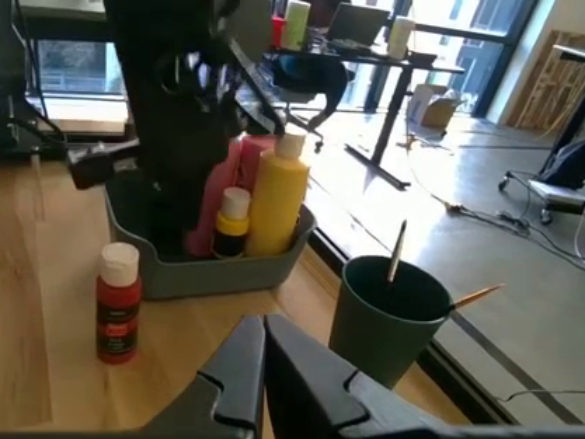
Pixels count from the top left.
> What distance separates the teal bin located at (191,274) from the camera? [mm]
roughly 427mm
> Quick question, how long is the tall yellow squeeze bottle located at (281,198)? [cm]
roughly 12.0cm
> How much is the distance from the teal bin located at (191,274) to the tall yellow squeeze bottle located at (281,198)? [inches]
roughly 4.4in
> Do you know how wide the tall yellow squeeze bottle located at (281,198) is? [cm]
roughly 4.9cm
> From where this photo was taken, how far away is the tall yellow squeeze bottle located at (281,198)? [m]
roughly 0.430m
